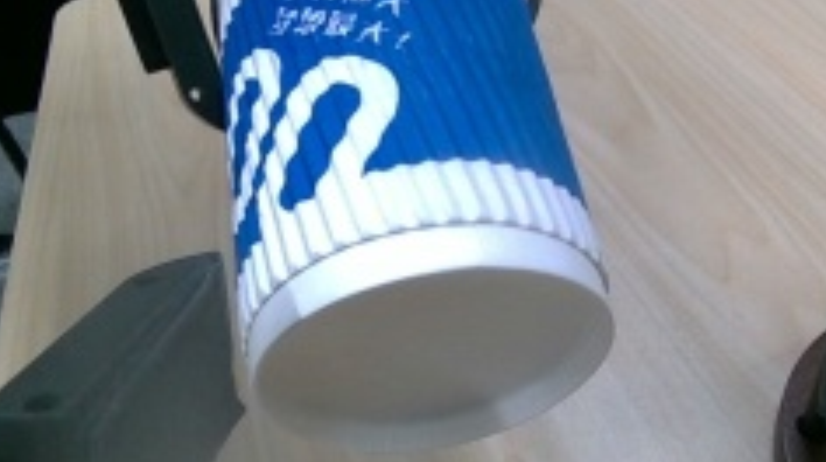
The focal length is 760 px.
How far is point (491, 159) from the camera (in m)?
0.106
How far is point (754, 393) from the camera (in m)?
0.213
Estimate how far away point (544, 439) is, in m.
0.210
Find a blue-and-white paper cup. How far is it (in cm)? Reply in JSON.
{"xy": [421, 316], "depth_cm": 10.3}
